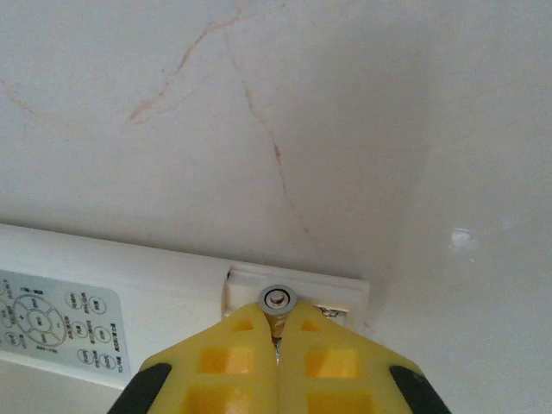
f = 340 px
Q: Tell me how far into the scene the key panel at column 60, row 323 sits, measured from the camera. I need it in centimetres. No need to be exact.
A: 10cm
Q: Estimate how far from the lens the battery at column 276, row 298 is. I need it in centimetres. No need to be exact.
A: 9cm
Q: Depth estimate for the point at column 83, row 78, please. I need it in centimetres. No need to be exact.
A: 9cm
Q: Give the depth of the point at column 341, row 154 relative to the camera. I need it in centimetres. No need to be exact.
A: 8cm
Q: Can you measure the point at column 460, row 114 to the battery at column 276, row 298, in centimetres? No need to be exact.
A: 6cm
Q: What's the range from the camera to the point at column 323, row 166, in centimetres? No need to be exact.
A: 8cm
